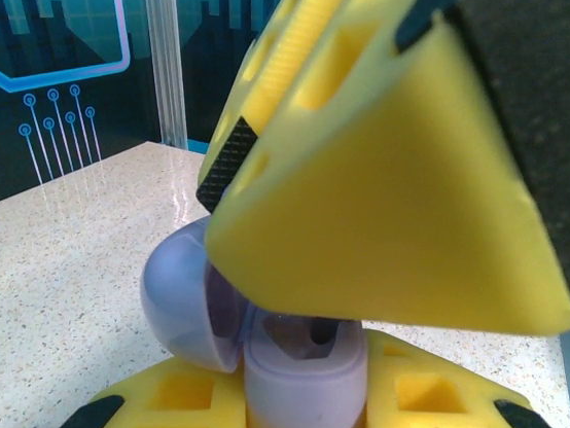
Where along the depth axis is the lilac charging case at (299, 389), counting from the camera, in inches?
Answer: About 2.3 inches from the camera.
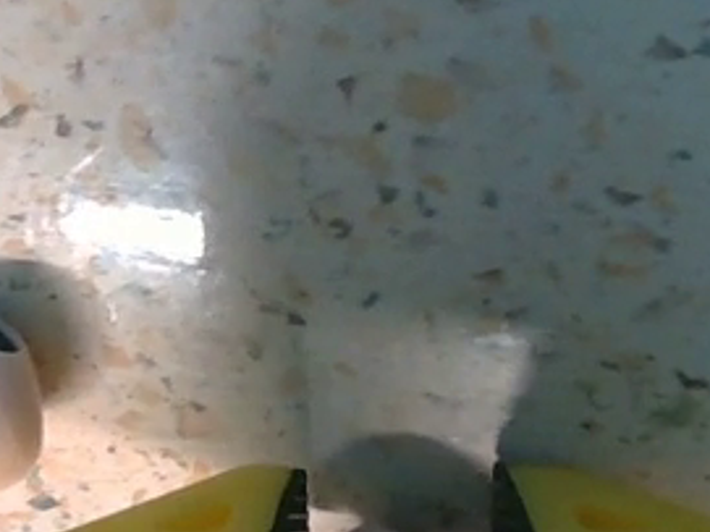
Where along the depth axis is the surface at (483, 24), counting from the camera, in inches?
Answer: About 2.8 inches from the camera.
